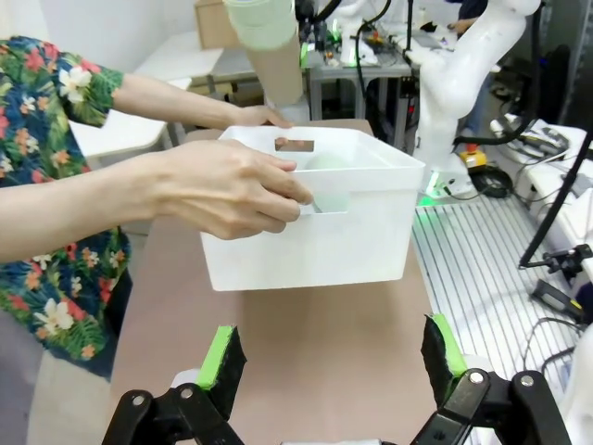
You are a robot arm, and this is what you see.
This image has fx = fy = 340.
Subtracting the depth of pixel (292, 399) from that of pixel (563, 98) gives 174.5 cm.
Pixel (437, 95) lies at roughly 75.0 cm from the camera.
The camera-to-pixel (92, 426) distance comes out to 114.3 cm.
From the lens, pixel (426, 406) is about 45.8 cm away.
